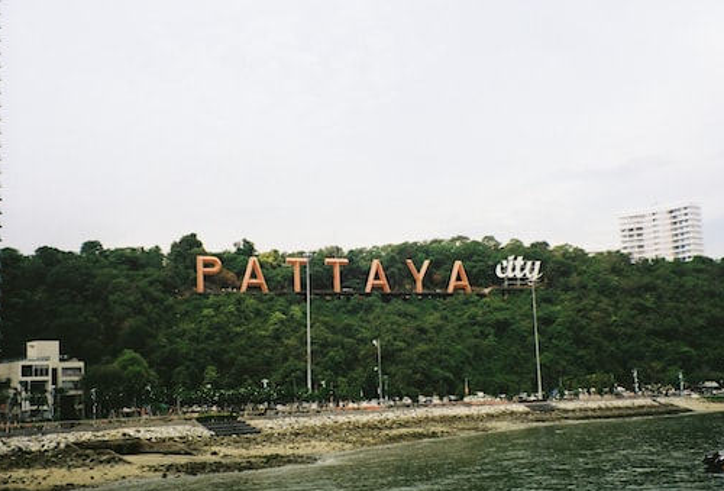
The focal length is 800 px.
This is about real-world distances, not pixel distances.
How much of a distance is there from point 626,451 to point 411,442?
906 inches

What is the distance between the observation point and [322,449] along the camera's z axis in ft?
226

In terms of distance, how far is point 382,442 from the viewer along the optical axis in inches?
2990

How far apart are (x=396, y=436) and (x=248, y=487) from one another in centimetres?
3443

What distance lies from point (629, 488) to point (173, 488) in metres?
26.1

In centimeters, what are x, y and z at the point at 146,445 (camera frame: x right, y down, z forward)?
(-1730, 1612, 6433)

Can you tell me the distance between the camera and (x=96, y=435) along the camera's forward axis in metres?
65.6

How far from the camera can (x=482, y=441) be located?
75231mm

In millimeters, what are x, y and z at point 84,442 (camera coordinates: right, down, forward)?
(-21854, 15558, 63123)

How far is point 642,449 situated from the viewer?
61005mm

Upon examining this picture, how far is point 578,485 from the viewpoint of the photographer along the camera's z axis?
43.2 meters

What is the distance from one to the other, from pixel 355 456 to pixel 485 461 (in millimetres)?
11576

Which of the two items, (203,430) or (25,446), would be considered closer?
(25,446)

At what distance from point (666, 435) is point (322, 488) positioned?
4209 centimetres

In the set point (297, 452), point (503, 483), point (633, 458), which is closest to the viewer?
point (503, 483)

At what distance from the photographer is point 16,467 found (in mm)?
54034

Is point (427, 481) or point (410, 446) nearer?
point (427, 481)

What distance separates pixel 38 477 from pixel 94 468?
461 centimetres

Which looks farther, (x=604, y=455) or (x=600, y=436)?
(x=600, y=436)

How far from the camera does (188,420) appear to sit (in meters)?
79.8

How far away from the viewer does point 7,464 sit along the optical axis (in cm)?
5436

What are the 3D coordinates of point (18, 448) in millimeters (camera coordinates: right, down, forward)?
(-25582, 15115, 59678)

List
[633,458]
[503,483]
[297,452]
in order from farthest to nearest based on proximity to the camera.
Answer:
[297,452] > [633,458] > [503,483]
